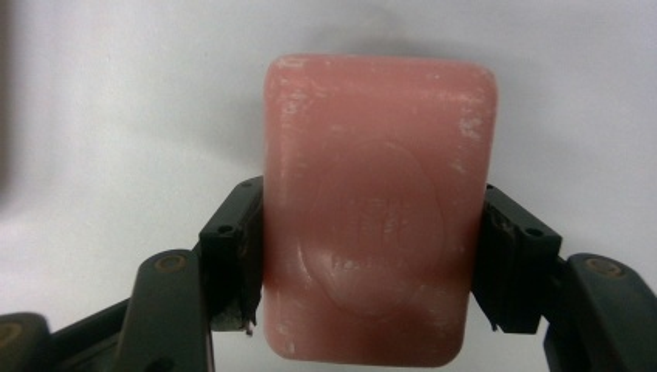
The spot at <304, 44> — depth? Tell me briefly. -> Looks like 11.3 cm.
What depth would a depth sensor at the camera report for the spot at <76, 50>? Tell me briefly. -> Roughly 11.2 cm.
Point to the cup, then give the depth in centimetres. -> I don't see the cup anywhere in the frame.
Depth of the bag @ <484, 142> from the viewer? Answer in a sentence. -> I'd need a view that shows the bag, and this one doesn't.
